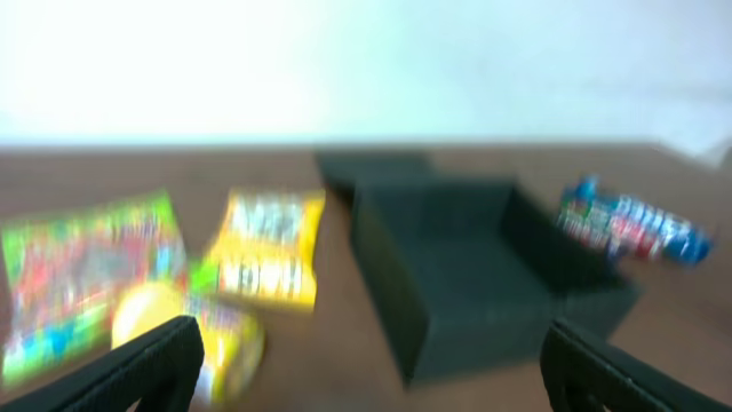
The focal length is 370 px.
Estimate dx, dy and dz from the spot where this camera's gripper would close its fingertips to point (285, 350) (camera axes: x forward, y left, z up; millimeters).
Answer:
(201, 66, -82)

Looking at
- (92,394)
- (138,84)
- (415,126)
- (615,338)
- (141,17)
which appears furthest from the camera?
(415,126)

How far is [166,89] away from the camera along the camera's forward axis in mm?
544

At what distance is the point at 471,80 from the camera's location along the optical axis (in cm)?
69.6

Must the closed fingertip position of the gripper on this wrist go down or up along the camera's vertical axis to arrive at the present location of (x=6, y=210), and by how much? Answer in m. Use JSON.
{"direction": "up", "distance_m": 0.030}

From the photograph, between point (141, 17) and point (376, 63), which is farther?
point (376, 63)

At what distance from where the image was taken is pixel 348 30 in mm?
580

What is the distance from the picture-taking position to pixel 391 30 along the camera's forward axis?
1.975 ft

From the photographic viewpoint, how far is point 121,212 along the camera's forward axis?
15.71 inches

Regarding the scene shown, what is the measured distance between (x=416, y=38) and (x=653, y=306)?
50.5 cm

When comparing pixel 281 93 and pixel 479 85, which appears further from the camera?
pixel 479 85

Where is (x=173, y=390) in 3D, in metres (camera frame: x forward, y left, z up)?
(0.084, 0.045, -0.042)

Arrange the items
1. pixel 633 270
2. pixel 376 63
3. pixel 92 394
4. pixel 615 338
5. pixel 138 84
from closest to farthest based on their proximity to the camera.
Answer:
pixel 92 394
pixel 615 338
pixel 633 270
pixel 138 84
pixel 376 63

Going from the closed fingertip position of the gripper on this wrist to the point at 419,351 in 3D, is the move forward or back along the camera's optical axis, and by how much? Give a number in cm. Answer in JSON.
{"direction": "forward", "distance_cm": 16.6}

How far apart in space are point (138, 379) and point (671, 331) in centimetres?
47.8

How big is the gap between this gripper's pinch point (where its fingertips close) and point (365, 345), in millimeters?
232

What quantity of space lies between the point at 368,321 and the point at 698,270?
0.45 m

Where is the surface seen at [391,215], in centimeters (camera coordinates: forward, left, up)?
(41.6, -2.6, -1.0)

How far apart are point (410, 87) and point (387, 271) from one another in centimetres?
44.2

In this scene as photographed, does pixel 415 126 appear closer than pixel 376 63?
No

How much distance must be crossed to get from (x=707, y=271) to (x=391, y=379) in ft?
1.53

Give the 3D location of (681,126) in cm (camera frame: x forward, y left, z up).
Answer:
(94.9, -80.8, 20.6)

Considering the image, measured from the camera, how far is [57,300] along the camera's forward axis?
28.7 cm

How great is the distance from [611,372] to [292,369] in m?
0.26

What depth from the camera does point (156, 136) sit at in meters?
0.57

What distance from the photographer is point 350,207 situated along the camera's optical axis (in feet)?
1.59

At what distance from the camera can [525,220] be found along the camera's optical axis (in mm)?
426
